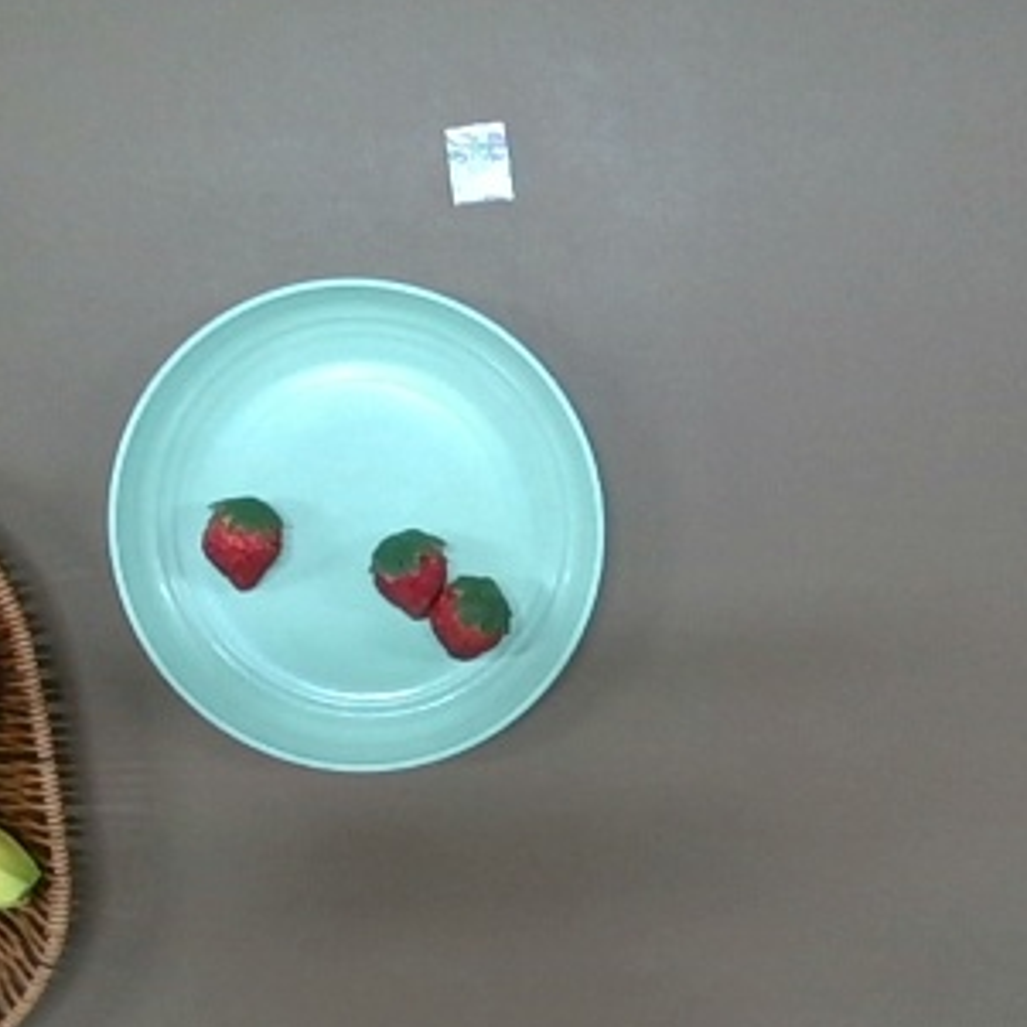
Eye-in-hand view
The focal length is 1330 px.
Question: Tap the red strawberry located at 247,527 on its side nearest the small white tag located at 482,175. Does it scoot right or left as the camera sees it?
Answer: Left

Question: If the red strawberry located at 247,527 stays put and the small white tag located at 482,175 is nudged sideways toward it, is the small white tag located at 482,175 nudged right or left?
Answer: Left

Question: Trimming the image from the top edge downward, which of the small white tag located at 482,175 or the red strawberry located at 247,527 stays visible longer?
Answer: The red strawberry

